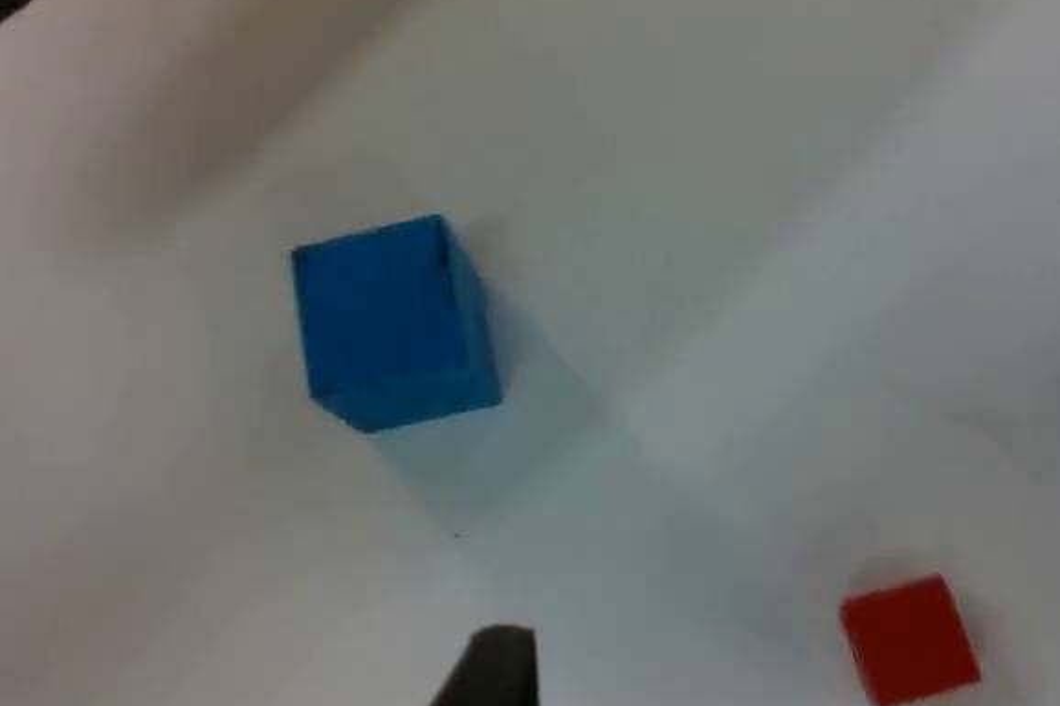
Can I get the width of the red block located at (908, 639), in cm? -> 3 cm
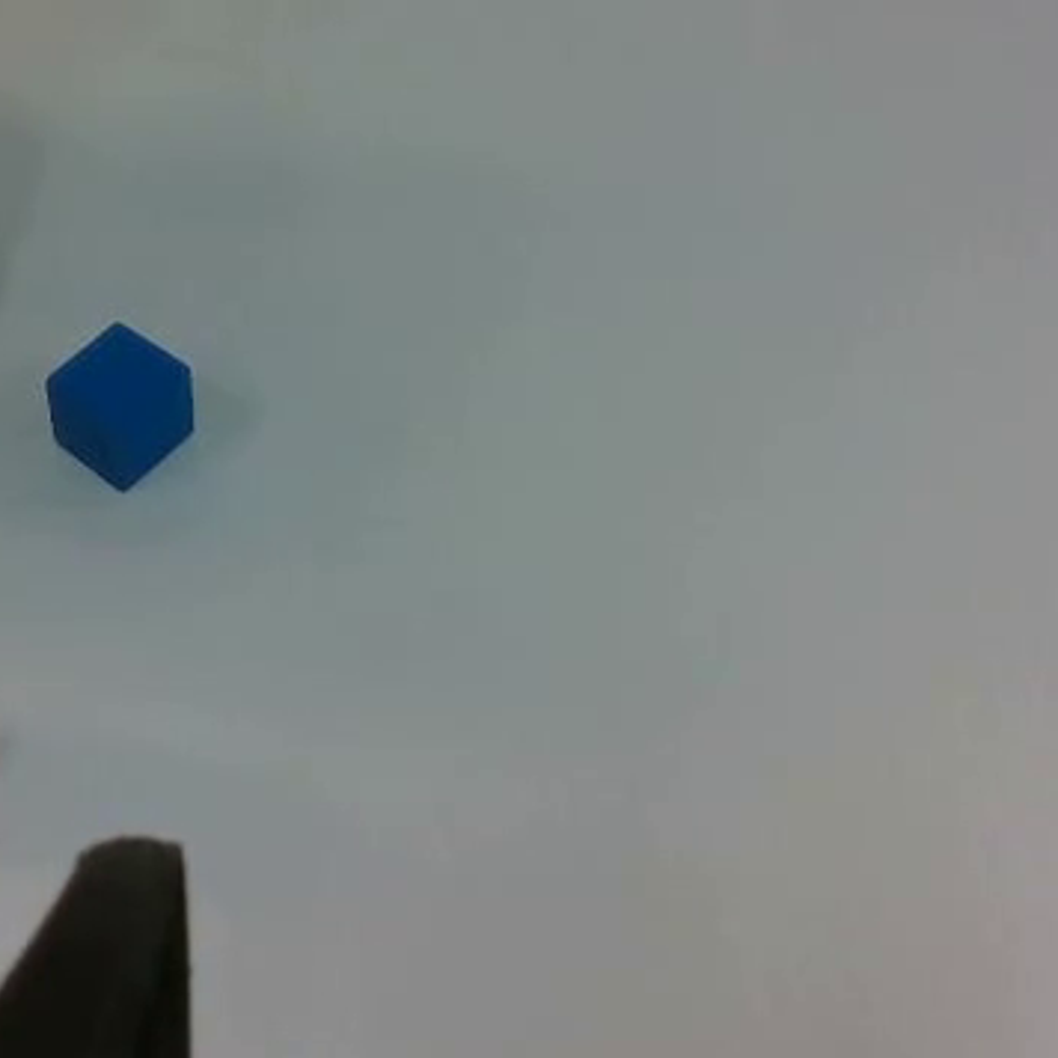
Can I get the width of the small blue cube, in cm? -> 4 cm
